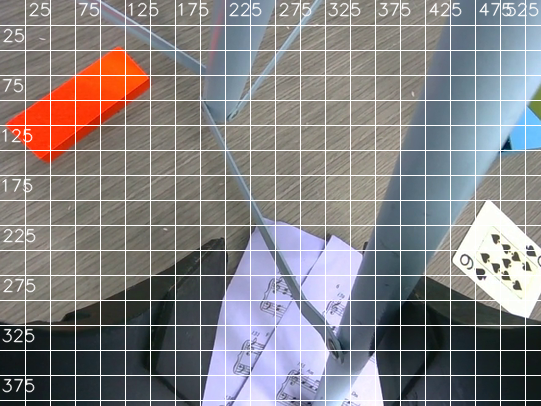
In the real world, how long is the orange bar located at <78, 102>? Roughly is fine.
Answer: 75 mm
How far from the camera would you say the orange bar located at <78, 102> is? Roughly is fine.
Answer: 204 mm
